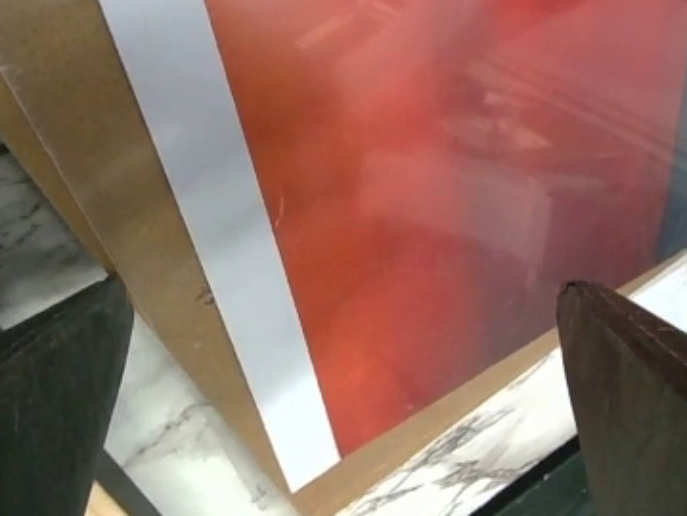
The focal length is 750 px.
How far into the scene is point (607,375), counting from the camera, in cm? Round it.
12 cm
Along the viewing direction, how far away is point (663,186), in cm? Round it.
24 cm
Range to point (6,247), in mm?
147 mm
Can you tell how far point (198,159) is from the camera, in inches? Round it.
6 in
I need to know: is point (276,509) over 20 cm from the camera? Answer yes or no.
yes
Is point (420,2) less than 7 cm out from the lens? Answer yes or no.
no
